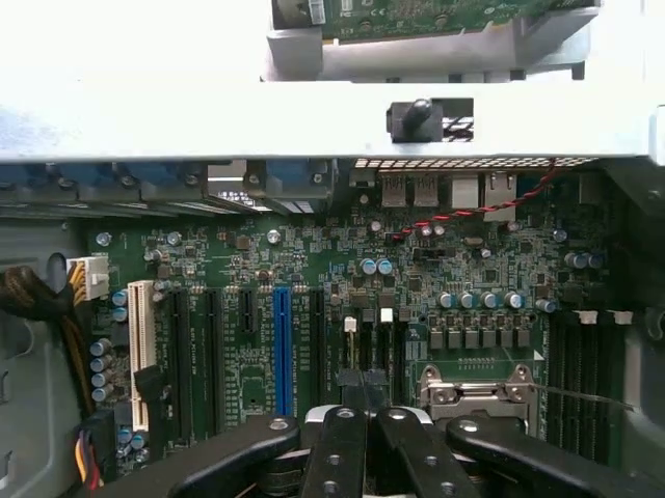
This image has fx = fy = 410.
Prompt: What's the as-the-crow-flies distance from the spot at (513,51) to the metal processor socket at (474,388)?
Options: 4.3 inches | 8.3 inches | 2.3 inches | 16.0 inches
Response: 8.3 inches

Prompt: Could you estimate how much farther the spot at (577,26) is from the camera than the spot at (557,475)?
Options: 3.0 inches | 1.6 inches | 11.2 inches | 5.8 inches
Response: 5.8 inches

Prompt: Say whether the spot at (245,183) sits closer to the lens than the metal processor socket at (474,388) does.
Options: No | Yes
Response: Yes

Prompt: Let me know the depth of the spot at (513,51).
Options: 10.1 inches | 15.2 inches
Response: 10.1 inches

